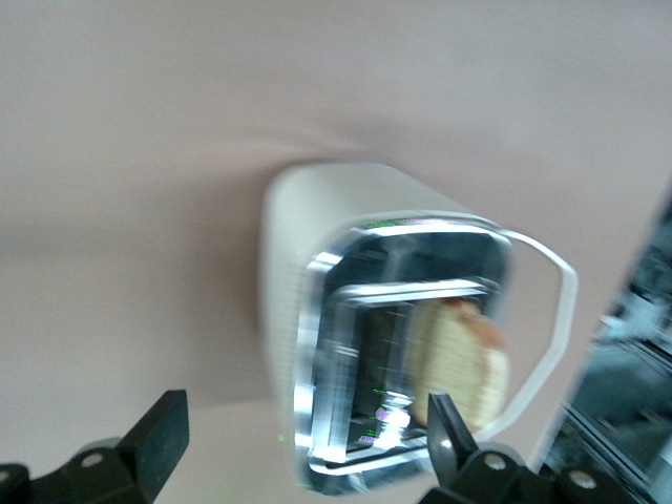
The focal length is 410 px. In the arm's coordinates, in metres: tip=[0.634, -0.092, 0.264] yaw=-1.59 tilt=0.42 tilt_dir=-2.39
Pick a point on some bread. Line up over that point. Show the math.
Bread: at (463, 362)
Spot straight below the gripper: (243, 210)
Offset right in the picture ≈ 0.121 m
Offset up in the picture ≈ -0.059 m
Picture right, in the arm's axes = (cos(yaw), sin(yaw)) = (cos(-1.59), sin(-1.59)) = (-0.019, -1.000)
Picture up, in the arm's axes = (-sin(yaw), cos(yaw)) = (1.000, -0.019)
Move = offset right × picture right + offset up × picture up = 0.121 × (-0.019, -1.000) + (-0.059) × (1.000, -0.019) = (-0.061, -0.120) m
Goal = tip + move = (0.634, -0.092) + (-0.061, -0.120) = (0.573, -0.212) m
Length of the move = √((-0.061)² + (-0.120)²) = 0.135 m
Lined up already (within 0.02 m)? 0.135 ≥ 0.02, so no
